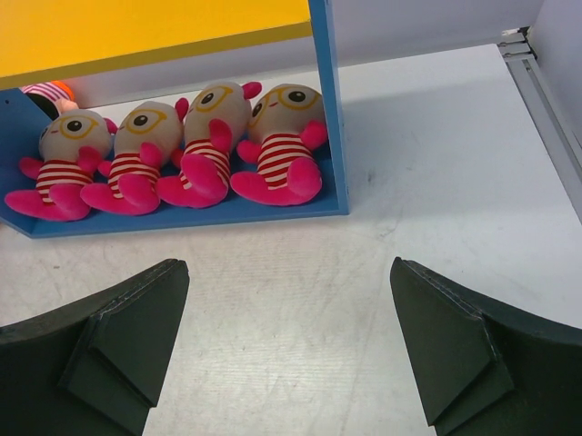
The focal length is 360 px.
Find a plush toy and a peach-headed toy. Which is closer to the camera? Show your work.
Plush toy: at (219, 113), depth ≈ 47.7 cm
Peach-headed toy: at (75, 143), depth ≈ 53.2 cm
Depths: 47.7 < 53.2
Closer to the camera: plush toy
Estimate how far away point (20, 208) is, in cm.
50.9
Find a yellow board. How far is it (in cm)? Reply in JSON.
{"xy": [57, 38], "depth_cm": 31.1}
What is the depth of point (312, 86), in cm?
61.4
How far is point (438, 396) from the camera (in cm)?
10.3
